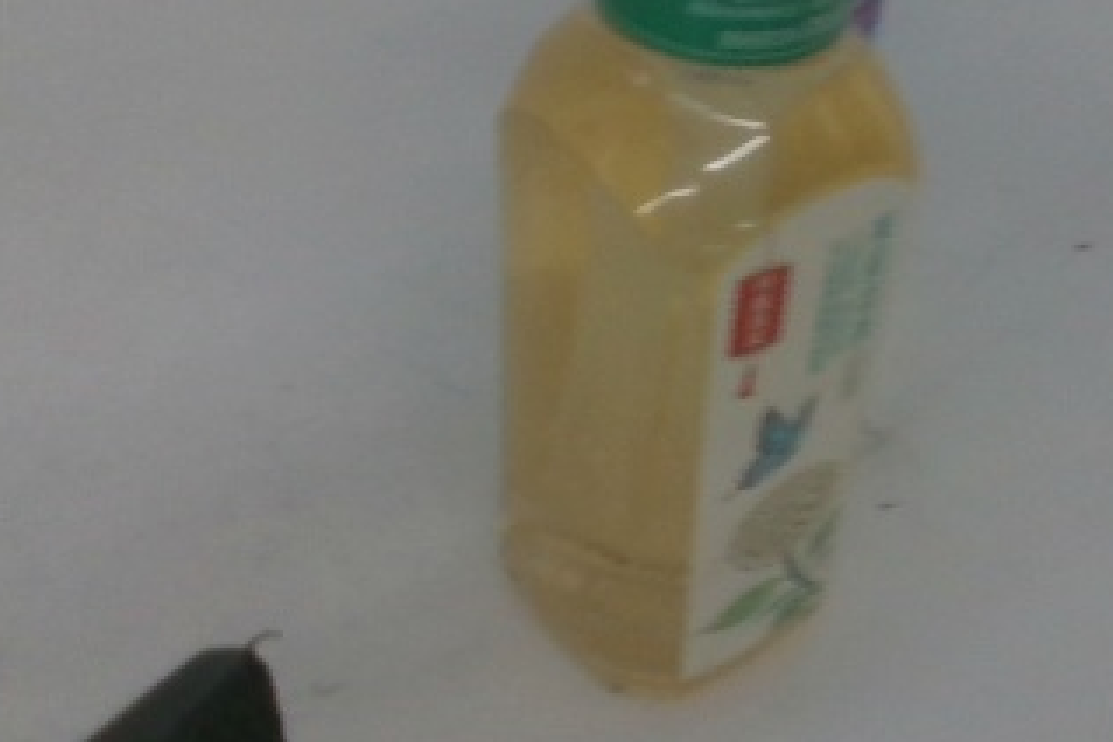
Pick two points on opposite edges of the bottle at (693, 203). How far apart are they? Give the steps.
Physical size ≈ 6.5 cm
Endpoints: (505, 203), (904, 203)
Apparent size = 904 - 505 = 399 px
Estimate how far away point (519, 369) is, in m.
0.284
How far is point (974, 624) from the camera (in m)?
0.346
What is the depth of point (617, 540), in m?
0.289
